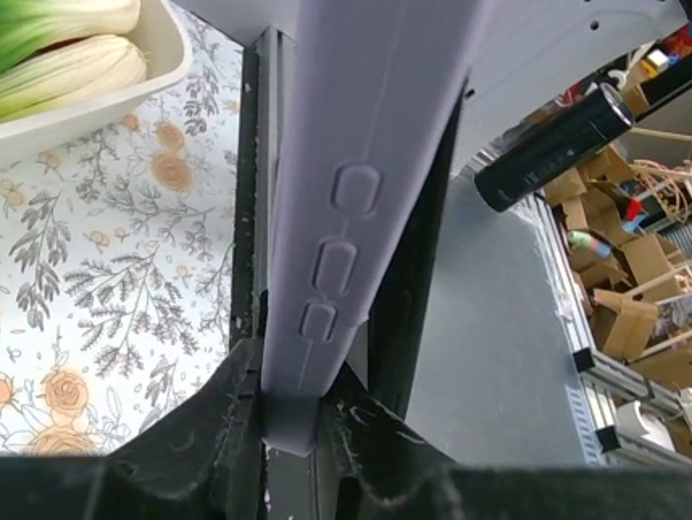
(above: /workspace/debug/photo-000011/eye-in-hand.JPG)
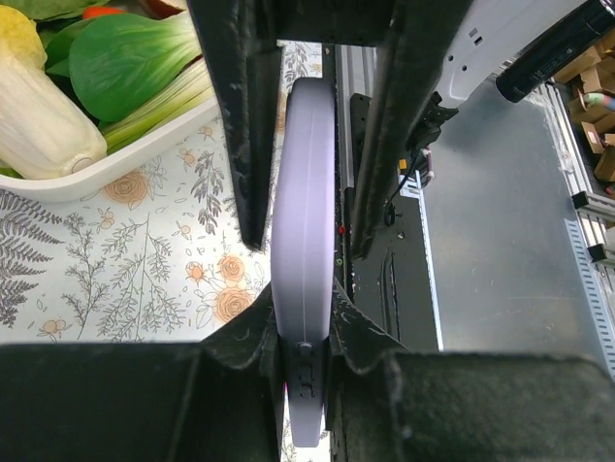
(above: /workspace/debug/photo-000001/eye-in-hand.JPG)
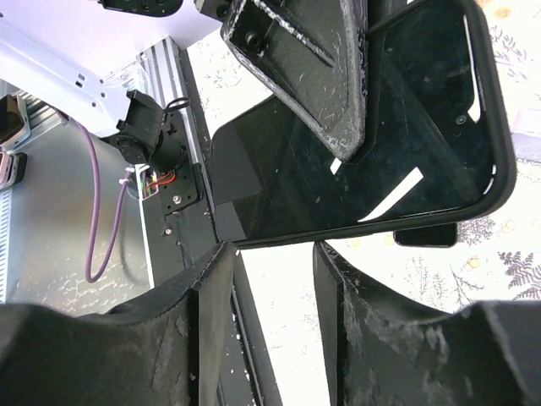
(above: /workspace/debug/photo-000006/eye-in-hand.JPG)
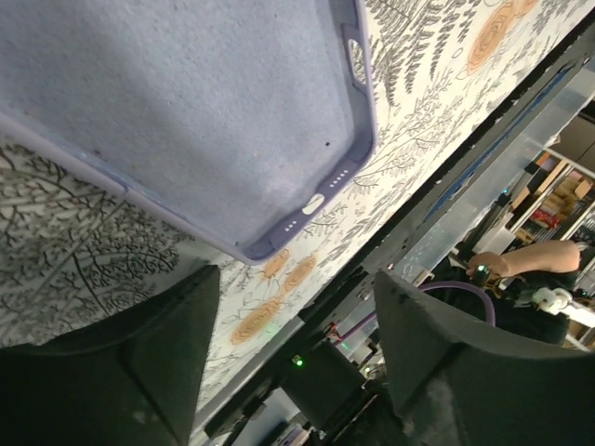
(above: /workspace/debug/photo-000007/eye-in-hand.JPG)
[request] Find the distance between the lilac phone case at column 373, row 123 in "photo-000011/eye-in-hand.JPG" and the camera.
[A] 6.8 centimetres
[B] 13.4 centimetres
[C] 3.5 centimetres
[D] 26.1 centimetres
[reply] A
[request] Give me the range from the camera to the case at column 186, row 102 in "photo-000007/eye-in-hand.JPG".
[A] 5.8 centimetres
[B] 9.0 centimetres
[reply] B
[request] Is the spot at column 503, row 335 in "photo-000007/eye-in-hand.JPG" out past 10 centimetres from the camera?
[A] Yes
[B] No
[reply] B
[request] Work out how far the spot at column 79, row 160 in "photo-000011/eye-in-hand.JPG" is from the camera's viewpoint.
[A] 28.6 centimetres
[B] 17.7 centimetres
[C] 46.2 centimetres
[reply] C
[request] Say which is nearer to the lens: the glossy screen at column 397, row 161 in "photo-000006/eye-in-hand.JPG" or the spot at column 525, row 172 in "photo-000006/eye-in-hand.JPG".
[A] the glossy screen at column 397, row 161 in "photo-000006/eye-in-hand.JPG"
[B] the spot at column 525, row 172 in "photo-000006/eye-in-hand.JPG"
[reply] A
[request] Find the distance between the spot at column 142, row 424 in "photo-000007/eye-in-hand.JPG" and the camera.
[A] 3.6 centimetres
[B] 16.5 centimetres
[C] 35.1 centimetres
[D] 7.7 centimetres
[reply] D
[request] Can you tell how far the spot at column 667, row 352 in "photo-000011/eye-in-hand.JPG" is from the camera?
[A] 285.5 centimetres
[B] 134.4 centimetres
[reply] A
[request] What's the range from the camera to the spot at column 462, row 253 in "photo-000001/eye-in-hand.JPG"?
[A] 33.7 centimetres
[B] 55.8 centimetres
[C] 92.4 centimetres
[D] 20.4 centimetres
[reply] B
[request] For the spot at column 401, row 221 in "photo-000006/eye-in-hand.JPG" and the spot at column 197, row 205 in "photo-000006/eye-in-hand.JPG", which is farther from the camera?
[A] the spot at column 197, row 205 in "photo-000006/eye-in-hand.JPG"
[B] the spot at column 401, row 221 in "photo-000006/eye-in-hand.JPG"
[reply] A
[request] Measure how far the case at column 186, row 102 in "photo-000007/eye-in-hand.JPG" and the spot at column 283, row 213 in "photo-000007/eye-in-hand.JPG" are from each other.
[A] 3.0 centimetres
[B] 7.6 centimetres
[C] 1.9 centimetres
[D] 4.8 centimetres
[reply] B
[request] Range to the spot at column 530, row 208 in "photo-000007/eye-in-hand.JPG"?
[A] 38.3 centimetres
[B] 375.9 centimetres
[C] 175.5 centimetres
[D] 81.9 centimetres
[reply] B
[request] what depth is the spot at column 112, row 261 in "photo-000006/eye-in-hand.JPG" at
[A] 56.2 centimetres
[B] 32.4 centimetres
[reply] A
